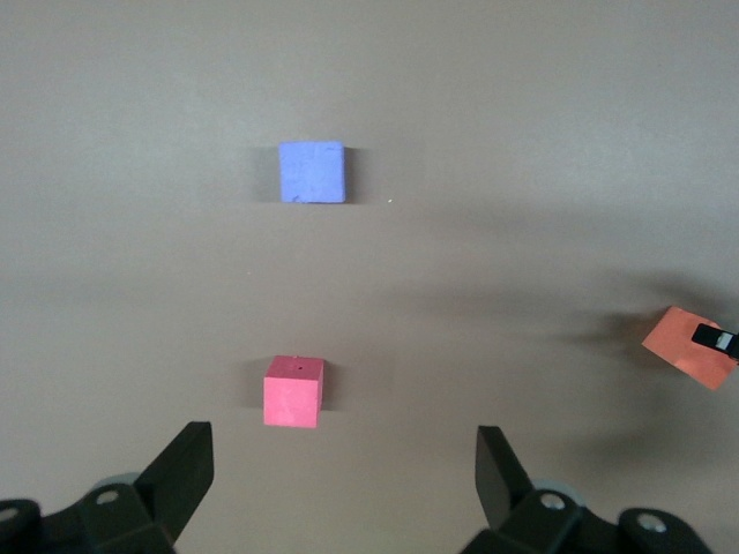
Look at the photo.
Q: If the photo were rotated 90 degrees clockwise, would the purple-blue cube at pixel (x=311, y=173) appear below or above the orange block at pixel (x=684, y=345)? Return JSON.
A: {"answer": "above"}
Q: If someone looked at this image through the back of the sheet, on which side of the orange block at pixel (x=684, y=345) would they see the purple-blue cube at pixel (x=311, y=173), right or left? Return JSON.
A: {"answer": "right"}
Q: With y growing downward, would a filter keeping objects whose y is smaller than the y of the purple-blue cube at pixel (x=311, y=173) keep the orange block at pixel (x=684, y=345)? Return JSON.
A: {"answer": "no"}
